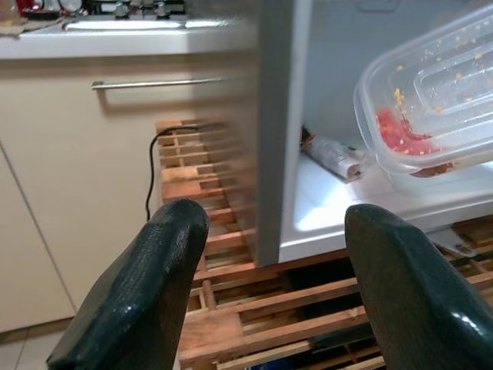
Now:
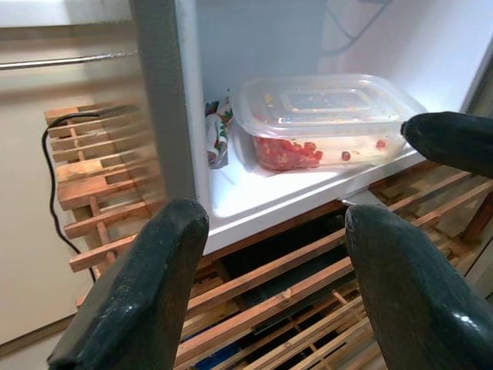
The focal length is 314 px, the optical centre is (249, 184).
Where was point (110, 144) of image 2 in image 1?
[205, 155]
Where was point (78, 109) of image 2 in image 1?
[182, 122]
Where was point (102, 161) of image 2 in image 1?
[198, 169]
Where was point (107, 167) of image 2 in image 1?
[202, 174]
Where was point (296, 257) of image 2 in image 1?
hidden
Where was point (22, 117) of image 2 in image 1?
[138, 125]
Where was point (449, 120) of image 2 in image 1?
out of view
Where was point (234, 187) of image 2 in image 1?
[317, 205]
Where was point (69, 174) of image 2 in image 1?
[172, 177]
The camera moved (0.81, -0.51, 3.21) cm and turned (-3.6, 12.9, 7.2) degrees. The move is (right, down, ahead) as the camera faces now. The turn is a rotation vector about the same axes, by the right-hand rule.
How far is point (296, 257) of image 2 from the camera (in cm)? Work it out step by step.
Same point in image 1: hidden, so can't triangulate
Depth ≈ 28.1 cm
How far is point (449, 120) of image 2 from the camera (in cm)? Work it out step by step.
Same point in image 1: out of view, so can't triangulate
Depth ≈ 18.4 cm
